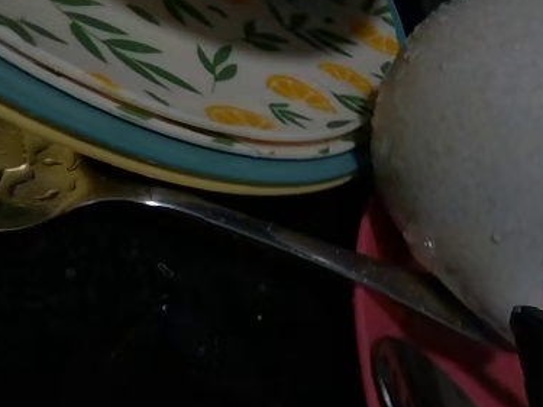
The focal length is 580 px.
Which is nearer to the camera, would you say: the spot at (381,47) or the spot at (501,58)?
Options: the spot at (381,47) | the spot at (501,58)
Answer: the spot at (501,58)
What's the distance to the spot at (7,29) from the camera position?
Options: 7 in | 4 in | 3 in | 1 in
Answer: 4 in
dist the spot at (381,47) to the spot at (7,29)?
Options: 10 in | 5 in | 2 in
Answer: 5 in
